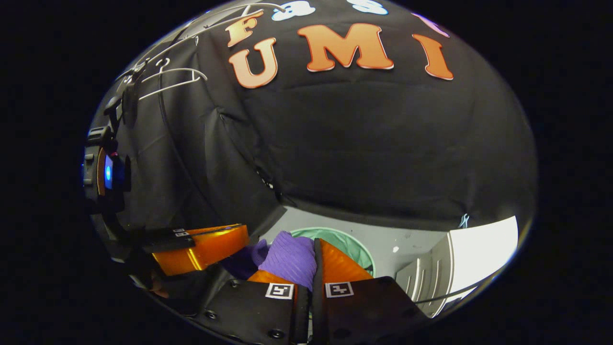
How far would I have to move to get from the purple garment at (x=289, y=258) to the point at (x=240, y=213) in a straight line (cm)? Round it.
107 cm
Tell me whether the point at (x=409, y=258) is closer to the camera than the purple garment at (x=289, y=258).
no
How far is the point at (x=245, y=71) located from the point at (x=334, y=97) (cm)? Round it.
53 cm
